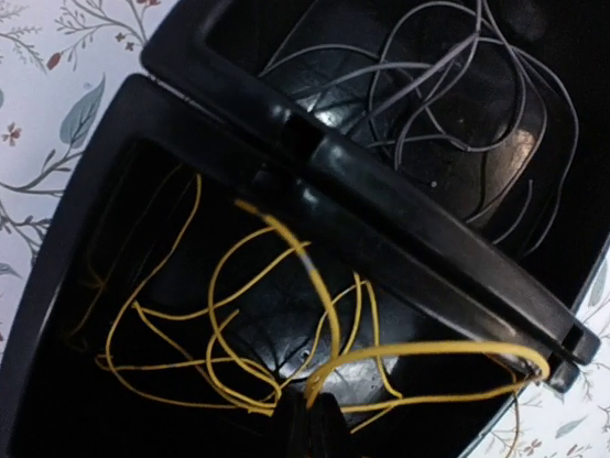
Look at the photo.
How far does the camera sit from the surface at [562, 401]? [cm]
18.8 centimeters
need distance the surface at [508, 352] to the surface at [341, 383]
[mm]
97 millimeters
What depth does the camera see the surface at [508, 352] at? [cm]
7.9 centimeters
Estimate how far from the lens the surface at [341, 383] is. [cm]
16.1 centimeters
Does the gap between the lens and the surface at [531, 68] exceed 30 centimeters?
no
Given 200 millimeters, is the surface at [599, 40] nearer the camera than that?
yes
